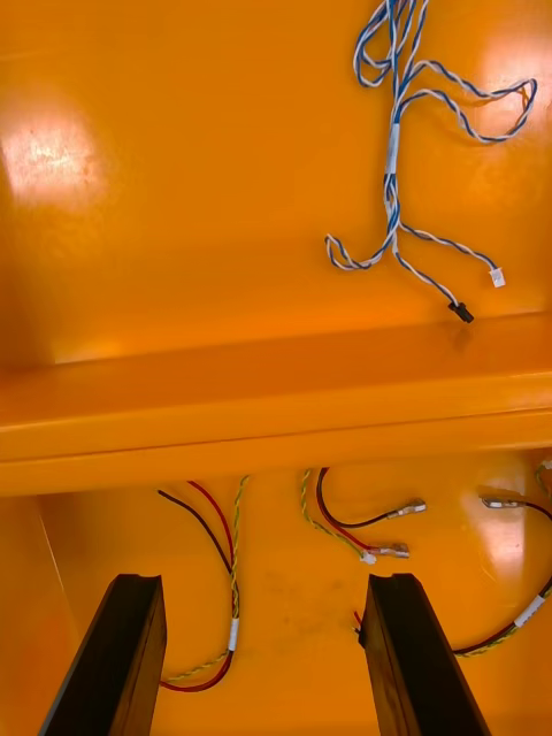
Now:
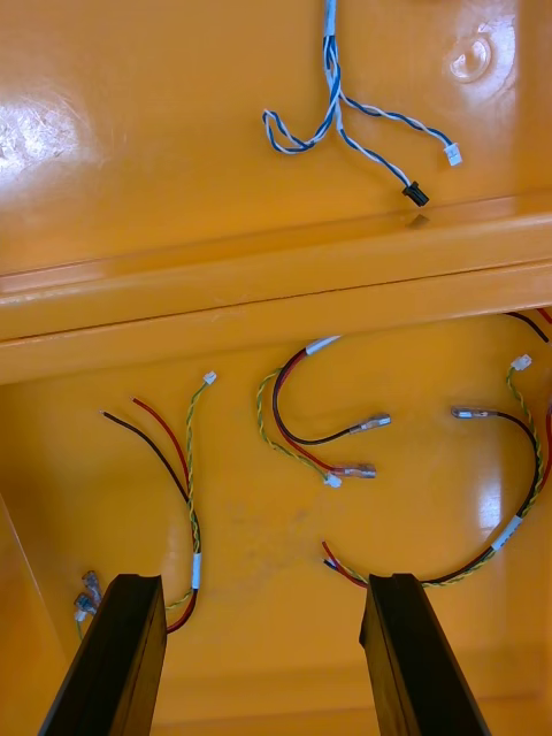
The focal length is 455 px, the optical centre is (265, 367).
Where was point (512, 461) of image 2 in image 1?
[538, 547]
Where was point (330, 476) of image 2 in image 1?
[366, 554]
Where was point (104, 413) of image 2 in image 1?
[159, 491]
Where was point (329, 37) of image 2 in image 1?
[390, 174]
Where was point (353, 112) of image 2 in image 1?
[408, 236]
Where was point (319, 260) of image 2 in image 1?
[384, 400]
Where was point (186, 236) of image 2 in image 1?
[246, 338]
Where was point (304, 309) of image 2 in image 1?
[367, 440]
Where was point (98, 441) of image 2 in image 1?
[150, 514]
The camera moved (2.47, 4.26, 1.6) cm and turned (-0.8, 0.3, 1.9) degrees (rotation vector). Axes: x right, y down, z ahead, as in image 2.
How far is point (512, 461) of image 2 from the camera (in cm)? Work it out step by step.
Same point in image 1: (538, 547)
Lens distortion: small
With the camera's turn undone = (538, 547) rotated by (0.8, -0.3, -1.9) degrees = (539, 530)
Parallax in y = 530 - 461 = 69 px
Pixels from centre = 530 - 367 = 163 px
Depth = (focal length * move down - pixels from centre * move ahead) / parallax = (455 * 4.26 - 163 * 1.6) / 69 = (1938.3 - 260.8) / 69 = 1677.5 / 69 = 24.3 cm
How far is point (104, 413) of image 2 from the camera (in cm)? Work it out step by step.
Same point in image 1: (159, 491)
Lens distortion: small
With the camera's turn undone = (159, 491) rotated by (0.8, -0.3, -1.9) degrees = (161, 488)
Parallax in y = 488 - 413 = 75 px
Pixels from centre = 488 - 367 = 121 px
Depth = (focal length * move down - pixels from centre * move ahead) / parallax = (455 * 4.26 - 121 * 1.6) / 75 = (1938.3 - 193.6) / 75 = 1744.7 / 75 = 23.3 cm
